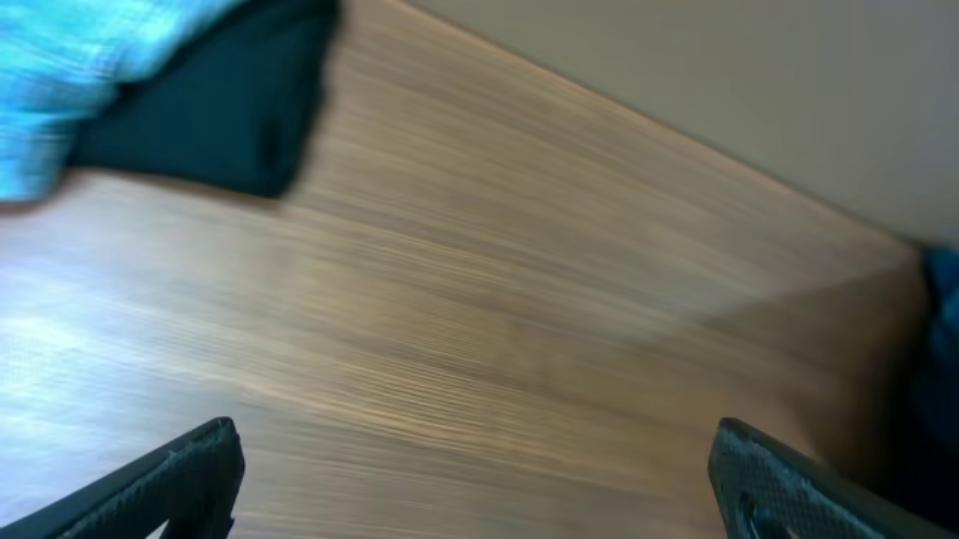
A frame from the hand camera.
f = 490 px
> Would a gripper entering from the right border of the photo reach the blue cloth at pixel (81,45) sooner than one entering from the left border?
no
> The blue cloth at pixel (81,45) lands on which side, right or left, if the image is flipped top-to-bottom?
left
